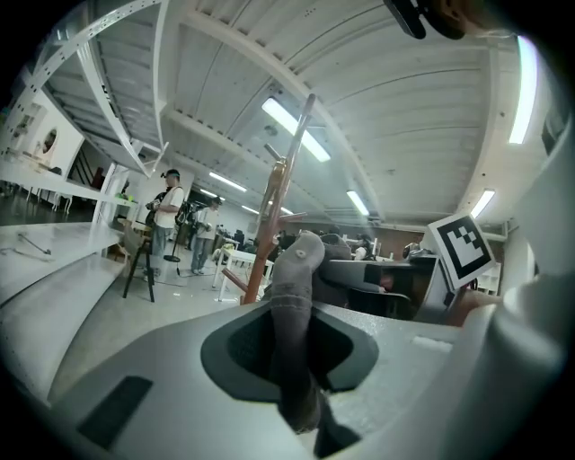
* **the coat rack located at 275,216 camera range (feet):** 1.2
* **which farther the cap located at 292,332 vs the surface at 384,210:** surface at 384,210
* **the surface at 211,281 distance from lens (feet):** 7.9
